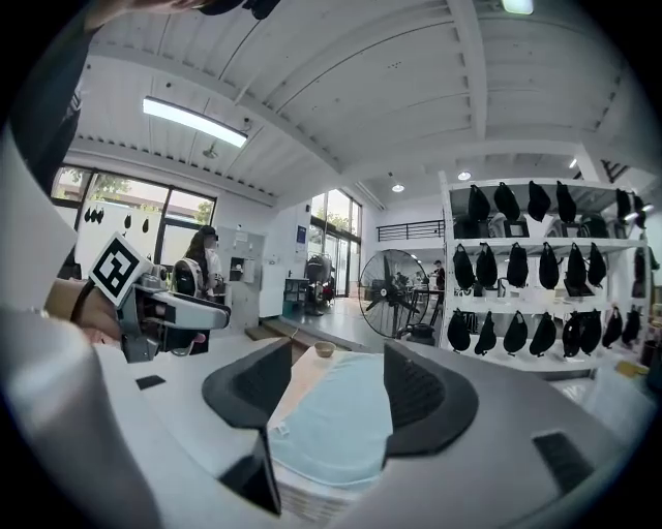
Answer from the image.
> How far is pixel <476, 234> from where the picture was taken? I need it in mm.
887 mm
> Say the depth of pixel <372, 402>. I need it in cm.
40.7 cm
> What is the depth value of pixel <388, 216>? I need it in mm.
7304 mm
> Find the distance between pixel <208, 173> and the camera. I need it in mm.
2221 mm
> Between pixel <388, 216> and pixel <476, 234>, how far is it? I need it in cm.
694.2 cm
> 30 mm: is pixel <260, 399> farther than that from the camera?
yes
